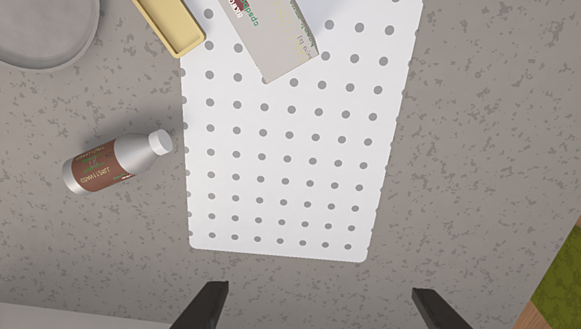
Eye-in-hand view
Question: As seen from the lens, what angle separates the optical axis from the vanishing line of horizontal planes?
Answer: ~64°

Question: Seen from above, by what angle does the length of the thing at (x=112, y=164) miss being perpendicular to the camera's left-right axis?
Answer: ~63°

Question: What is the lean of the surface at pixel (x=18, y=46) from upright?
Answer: ~90°

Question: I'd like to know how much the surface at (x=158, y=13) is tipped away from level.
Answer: ~0°

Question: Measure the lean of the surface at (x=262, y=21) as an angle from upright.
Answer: ~90°

